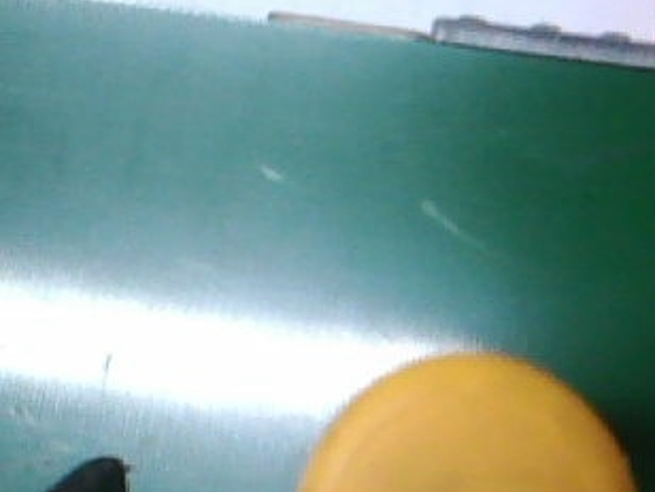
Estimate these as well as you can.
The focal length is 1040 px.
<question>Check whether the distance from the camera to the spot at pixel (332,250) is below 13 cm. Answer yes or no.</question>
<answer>No.</answer>
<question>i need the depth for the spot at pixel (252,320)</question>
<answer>Judging by eye, the spot at pixel (252,320) is 19.4 cm from the camera.</answer>
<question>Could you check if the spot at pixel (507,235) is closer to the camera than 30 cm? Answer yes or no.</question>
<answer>Yes.</answer>
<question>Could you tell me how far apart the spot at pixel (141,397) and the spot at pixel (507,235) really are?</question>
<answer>The estimated distance from the spot at pixel (507,235) to the spot at pixel (141,397) is 7.3 cm.</answer>
